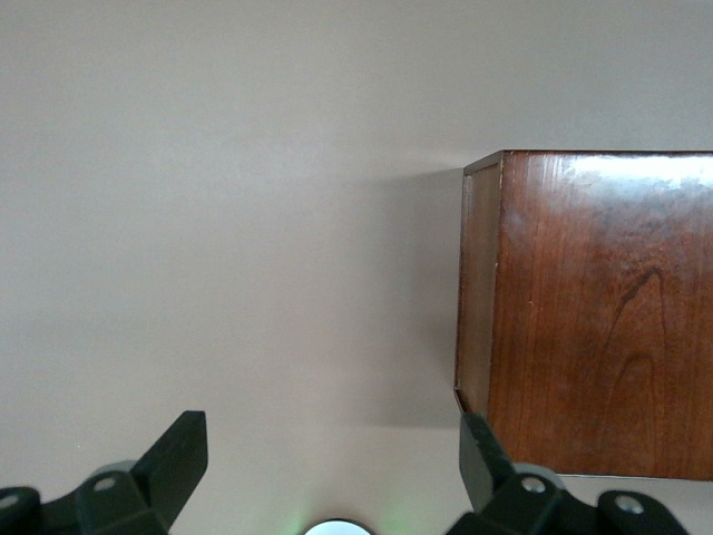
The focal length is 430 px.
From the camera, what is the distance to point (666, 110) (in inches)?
23.74

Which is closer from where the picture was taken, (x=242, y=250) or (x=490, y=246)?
(x=490, y=246)

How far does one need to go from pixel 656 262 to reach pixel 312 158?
45.4 centimetres

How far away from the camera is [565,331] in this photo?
44.2cm

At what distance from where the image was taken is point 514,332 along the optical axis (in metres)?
0.445

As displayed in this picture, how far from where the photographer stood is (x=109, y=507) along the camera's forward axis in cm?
9.6

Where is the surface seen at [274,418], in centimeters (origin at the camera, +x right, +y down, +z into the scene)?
(-14.0, 24.0, 70.7)

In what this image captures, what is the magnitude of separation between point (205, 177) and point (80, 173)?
0.199 m

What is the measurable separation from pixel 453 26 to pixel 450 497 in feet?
2.383

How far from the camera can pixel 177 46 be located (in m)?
0.629

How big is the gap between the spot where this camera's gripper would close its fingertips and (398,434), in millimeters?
575

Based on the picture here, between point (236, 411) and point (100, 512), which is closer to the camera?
point (100, 512)

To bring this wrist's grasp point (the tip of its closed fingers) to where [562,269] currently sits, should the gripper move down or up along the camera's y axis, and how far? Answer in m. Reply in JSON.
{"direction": "up", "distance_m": 0.065}

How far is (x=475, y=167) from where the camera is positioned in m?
0.551

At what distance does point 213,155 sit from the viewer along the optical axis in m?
0.650

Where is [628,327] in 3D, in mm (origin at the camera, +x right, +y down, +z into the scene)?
(275, 56, 438)

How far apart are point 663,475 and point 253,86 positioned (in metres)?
0.709

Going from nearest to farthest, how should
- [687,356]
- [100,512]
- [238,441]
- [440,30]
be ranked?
[100,512]
[687,356]
[440,30]
[238,441]

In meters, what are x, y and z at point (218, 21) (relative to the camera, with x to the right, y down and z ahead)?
(-0.205, -0.363, 0.621)

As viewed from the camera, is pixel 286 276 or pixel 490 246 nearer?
pixel 490 246

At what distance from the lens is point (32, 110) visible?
0.655 metres

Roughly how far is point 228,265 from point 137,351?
21.5cm

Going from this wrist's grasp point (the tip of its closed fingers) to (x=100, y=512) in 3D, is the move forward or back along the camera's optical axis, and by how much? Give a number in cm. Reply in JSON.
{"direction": "back", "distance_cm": 6.9}

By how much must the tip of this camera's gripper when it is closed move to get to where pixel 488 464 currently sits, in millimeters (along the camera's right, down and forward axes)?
(45, -10, -47)

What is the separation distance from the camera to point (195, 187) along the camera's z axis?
2.161 ft

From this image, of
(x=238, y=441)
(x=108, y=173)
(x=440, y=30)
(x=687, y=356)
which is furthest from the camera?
(x=238, y=441)

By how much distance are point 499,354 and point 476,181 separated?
226mm
